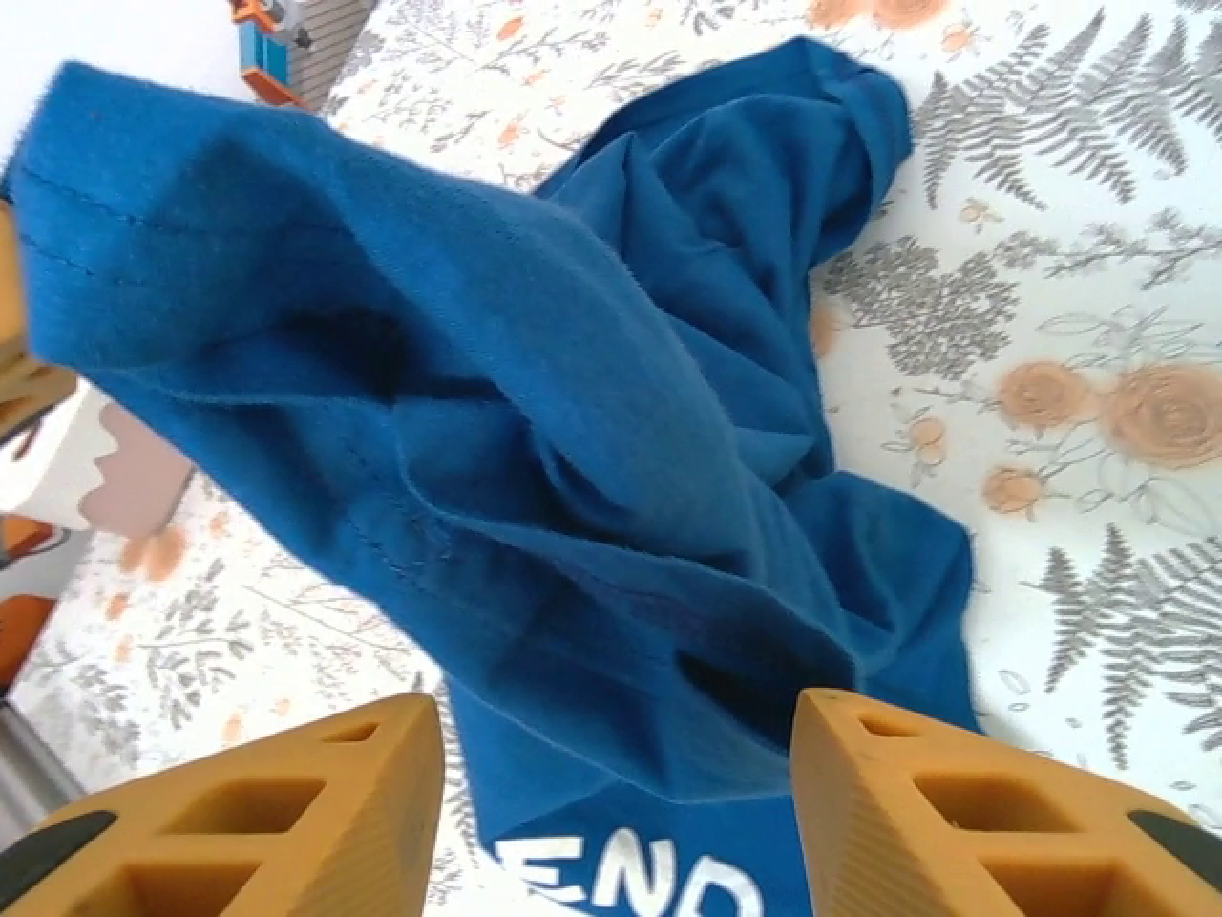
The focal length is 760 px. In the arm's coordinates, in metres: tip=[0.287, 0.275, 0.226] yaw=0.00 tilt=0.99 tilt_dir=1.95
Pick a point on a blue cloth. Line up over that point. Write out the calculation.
Blue cloth: pixel (554, 402)
Going straight down, the gripper lands at: (701, 744)
Error right in the picture ≈ 0.001 m
Error up in the picture ≈ 0.038 m
Picture right, in the arm's axes = (cos(yaw), sin(yaw)) = (cos(0.00), sin(0.00)) = (1.000, 0.000)
Picture up, in the arm's axes = (-sin(yaw), cos(yaw)) = (0.000, 1.000)
Move = error right × picture right + error up × picture up = 0.001 × (1.000, 0.000) + 0.038 × (0.000, 1.000) = (0.001, 0.038) m
New position = tip + move = (0.287, 0.275) + (0.001, 0.038) = (0.288, 0.313) m
Distance to move = √(0.001² + 0.038²) = 0.038 m
Lined up to begin with (within 0.02 m)? 0.038 ≥ 0.02, so no
